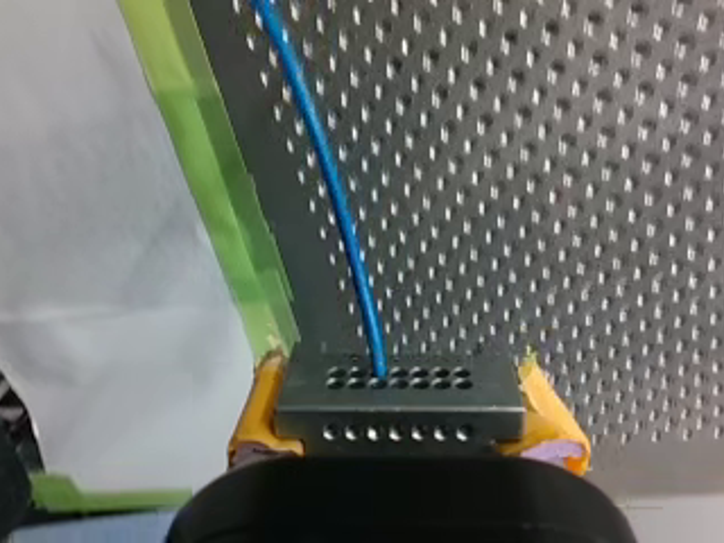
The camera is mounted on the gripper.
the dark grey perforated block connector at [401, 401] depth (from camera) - 11.2 centimeters
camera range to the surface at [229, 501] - 7.9 centimeters
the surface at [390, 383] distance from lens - 11.8 centimeters
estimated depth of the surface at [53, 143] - 43.7 centimeters
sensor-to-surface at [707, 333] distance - 41.2 centimeters
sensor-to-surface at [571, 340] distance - 43.5 centimeters
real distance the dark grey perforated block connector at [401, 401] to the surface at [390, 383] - 0.6 centimeters
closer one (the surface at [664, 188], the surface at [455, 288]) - The surface at [664, 188]
